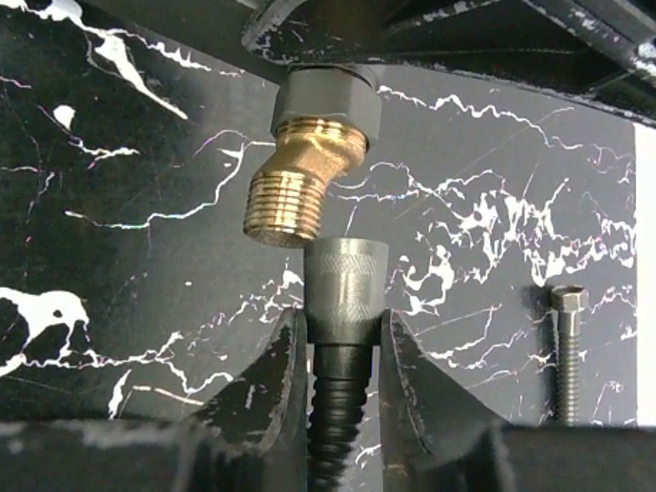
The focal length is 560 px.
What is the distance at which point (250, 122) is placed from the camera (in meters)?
0.21

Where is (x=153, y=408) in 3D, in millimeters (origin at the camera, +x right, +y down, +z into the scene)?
(-56, 52, 182)

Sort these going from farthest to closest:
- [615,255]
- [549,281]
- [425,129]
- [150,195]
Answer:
[615,255], [549,281], [425,129], [150,195]

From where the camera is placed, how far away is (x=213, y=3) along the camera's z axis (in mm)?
139

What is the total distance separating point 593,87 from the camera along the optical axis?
0.386 feet

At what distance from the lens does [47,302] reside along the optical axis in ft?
0.53

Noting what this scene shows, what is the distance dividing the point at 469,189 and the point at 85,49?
0.687 ft

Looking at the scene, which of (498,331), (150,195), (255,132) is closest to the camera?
(150,195)

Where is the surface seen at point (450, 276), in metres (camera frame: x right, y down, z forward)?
(0.066, 0.016, 0.297)

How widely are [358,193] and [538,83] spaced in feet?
0.43

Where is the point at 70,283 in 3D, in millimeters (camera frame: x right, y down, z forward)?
(-74, 11, 165)

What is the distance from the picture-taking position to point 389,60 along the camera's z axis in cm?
13.9

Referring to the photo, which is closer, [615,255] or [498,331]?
[498,331]

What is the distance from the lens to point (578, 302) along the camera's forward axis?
367 mm

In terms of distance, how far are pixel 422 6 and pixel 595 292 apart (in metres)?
0.39

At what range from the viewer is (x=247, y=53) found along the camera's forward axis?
15.8 cm

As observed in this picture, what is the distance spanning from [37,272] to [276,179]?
0.242 feet

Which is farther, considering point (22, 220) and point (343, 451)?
point (22, 220)

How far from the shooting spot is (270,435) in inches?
2.79

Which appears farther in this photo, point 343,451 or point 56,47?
point 56,47

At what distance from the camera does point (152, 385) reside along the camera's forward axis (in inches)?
7.14

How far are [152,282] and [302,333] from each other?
0.08 metres

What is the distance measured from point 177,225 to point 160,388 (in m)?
0.05
